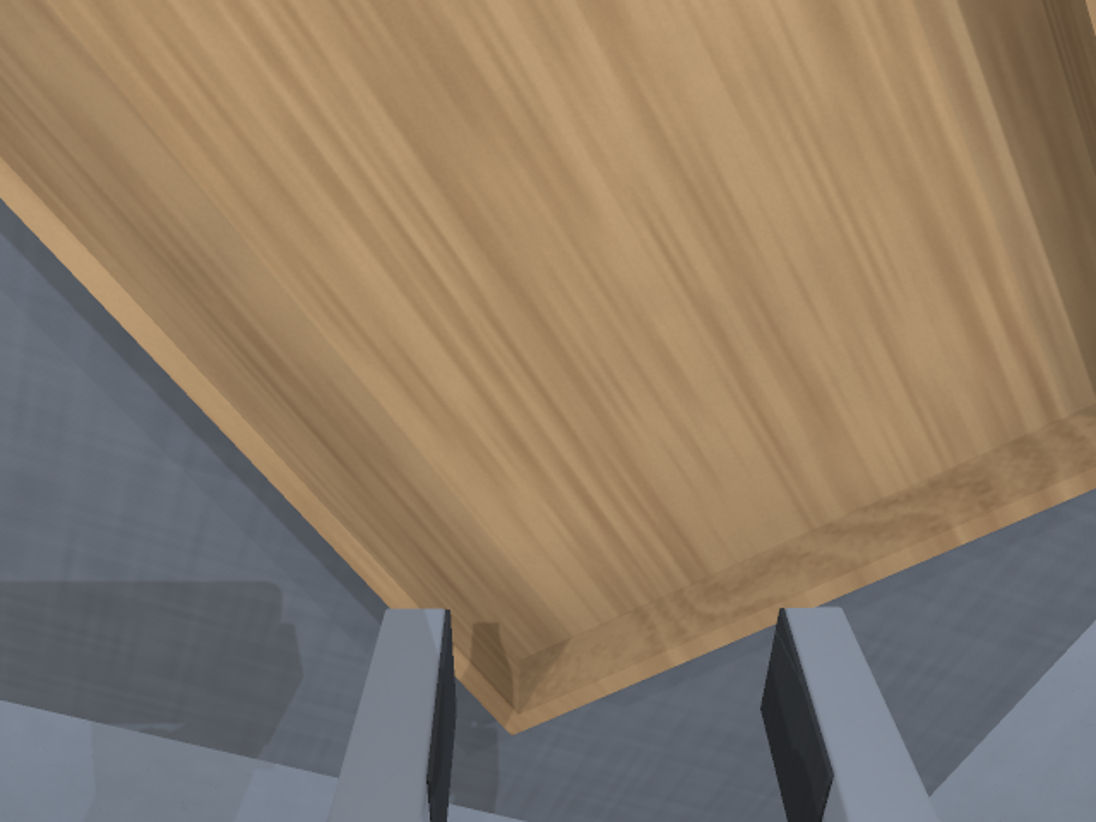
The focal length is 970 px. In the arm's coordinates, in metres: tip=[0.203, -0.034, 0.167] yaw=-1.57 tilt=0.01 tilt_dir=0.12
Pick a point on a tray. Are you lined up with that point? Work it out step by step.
Tray: pixel (608, 281)
Spot straight below the gripper: (581, 297)
Gap right in the image ≈ 0.006 m
Gap up in the image ≈ 0.004 m
Image right, in the arm's axes = (cos(yaw), sin(yaw)) = (cos(-1.57), sin(-1.57)) = (0.001, -1.000)
Image up, in the arm's axes = (-sin(yaw), cos(yaw)) = (1.000, 0.001)
Move = gap right · image right + gap up · image up = 0.006 · (0.001, -1.000) + 0.004 · (1.000, 0.001) = (0.004, -0.006) m
Goal = tip + move = (0.203, -0.034) + (0.004, -0.006) = (0.207, -0.040) m
Distance to move = √(0.004² + (-0.006)²) = 0.007 m
Lined up (within 0.02 m)? 0.007 < 0.02, so yes
